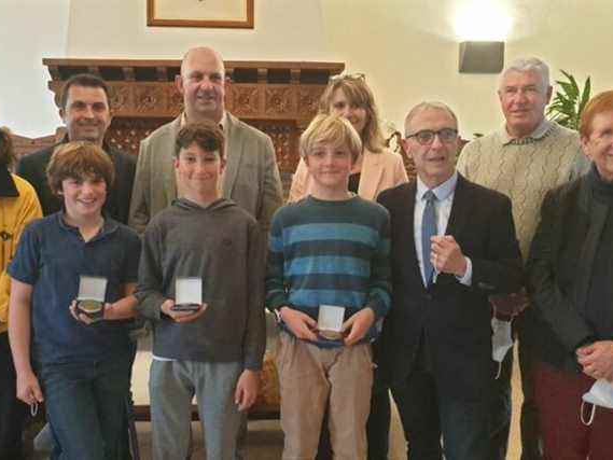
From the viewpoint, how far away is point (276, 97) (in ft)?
12.8

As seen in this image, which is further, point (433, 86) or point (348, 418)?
point (433, 86)

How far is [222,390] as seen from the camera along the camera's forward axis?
1586 millimetres

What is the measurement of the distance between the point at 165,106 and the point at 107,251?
245cm

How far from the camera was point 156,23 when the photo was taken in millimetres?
3944

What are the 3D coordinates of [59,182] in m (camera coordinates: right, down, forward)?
(-0.74, -0.14, 1.63)

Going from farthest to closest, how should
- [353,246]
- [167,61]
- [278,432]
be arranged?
[167,61]
[278,432]
[353,246]

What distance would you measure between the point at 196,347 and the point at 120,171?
82cm

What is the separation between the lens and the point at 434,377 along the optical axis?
1.62 meters

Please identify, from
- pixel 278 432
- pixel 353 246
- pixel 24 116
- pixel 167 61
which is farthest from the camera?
pixel 24 116

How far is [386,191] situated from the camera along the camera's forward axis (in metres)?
1.74

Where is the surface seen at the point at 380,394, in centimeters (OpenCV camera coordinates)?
(27, 60, 204)

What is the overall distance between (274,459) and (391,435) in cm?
58

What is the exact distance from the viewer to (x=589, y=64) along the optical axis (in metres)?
5.90

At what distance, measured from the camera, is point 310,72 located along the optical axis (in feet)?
12.5

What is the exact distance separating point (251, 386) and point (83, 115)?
112 centimetres

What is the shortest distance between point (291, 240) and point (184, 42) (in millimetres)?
2869

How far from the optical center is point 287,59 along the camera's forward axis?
3969 millimetres

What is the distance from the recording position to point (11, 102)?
535 cm

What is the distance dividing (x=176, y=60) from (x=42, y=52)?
2.33m

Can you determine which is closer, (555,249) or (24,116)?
(555,249)

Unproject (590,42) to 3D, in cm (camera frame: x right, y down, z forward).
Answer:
(291, -192, 586)

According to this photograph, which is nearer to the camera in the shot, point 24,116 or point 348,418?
point 348,418
